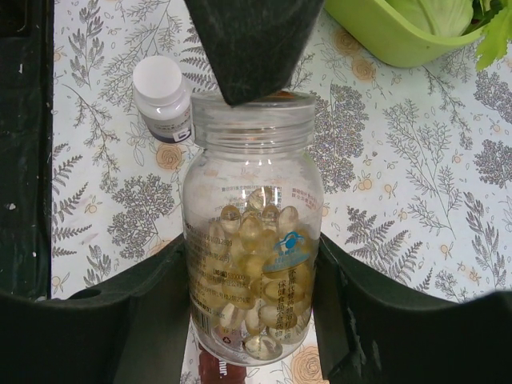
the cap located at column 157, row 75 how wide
~38 mm

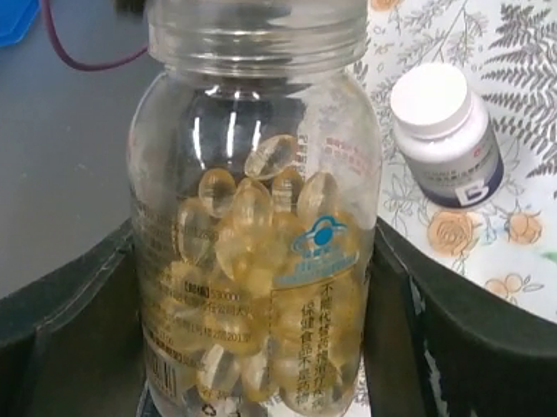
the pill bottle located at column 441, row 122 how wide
~46 mm

